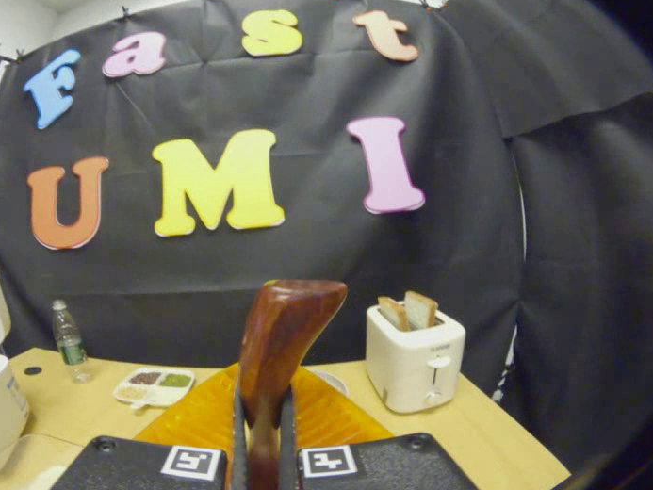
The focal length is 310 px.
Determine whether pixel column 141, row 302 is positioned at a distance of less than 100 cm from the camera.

yes

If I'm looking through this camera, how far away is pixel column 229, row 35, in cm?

76.5 cm or so.

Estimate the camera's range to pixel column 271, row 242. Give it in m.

0.777 m or so.

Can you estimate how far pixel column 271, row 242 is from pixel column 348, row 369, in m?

About 0.412 m, straight-line.

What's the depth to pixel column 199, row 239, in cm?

Pixel column 199, row 239 sits about 74.4 cm away.

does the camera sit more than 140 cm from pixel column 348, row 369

no

